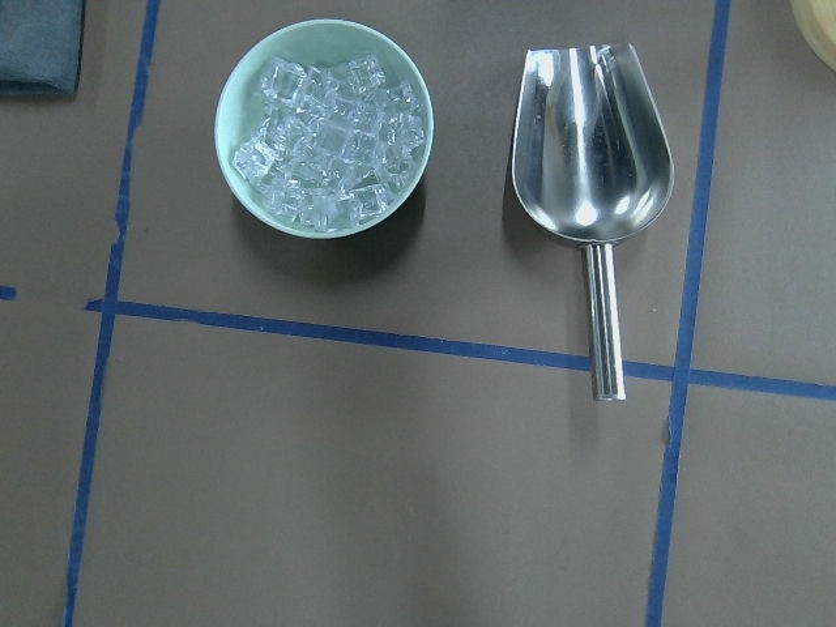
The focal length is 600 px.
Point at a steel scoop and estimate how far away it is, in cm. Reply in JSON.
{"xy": [594, 145], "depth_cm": 38.9}
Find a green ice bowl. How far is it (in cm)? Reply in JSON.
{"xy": [324, 124], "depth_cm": 39.0}
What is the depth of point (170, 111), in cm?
43.5
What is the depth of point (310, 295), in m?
0.423
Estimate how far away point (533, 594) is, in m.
0.405
